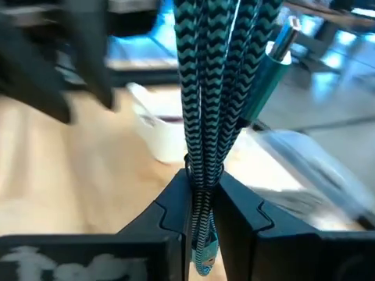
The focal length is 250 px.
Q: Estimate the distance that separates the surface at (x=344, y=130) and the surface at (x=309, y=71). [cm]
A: 125cm
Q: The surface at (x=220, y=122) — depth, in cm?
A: 8cm
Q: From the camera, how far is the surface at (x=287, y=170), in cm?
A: 43cm
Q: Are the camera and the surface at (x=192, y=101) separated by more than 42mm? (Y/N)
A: Y
